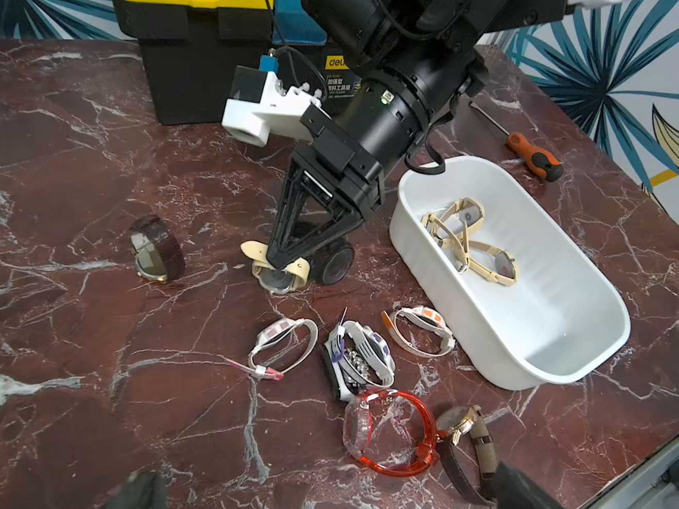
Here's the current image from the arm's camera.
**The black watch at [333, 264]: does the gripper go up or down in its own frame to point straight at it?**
down

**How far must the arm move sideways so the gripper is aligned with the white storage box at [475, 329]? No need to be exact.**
right by 5 inches

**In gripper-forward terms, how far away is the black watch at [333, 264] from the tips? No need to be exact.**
10 inches

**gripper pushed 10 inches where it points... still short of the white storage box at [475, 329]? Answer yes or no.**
no

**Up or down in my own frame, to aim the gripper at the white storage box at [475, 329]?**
down

